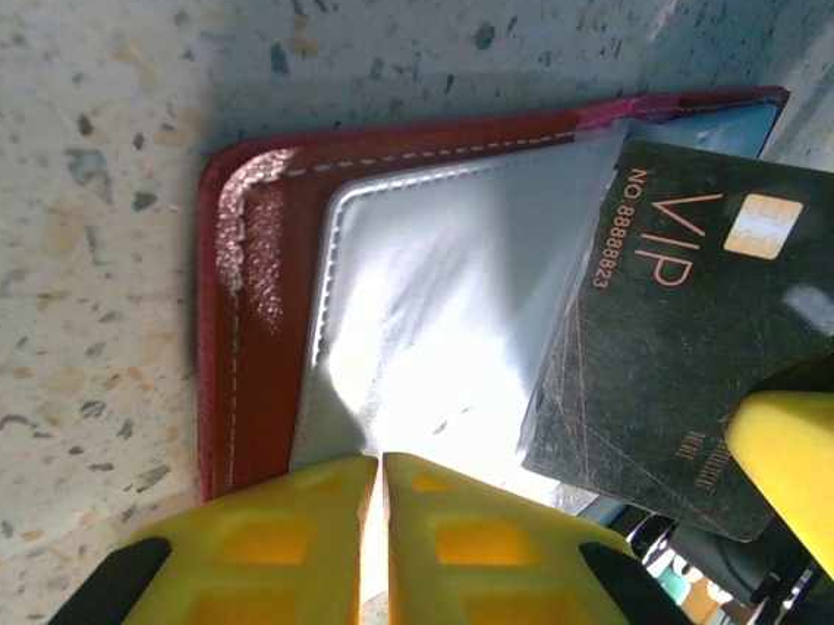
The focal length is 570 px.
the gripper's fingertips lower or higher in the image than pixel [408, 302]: lower
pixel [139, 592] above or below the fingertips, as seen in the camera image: below
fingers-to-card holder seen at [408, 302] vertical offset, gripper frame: 3.1 centimeters up
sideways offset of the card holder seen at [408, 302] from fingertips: 0.5 centimeters to the right
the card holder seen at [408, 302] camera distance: 8.3 centimeters
